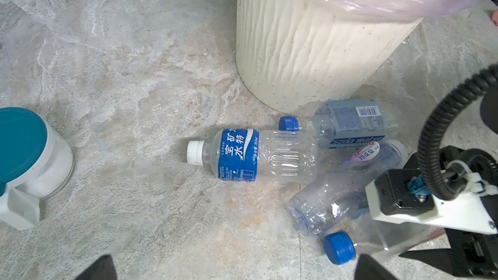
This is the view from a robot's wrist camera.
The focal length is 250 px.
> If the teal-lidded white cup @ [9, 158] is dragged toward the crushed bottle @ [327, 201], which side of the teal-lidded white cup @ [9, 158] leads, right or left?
right
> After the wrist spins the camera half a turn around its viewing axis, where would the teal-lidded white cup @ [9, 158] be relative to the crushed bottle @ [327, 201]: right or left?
right
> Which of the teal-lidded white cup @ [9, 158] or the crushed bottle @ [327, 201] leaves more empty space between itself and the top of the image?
the crushed bottle
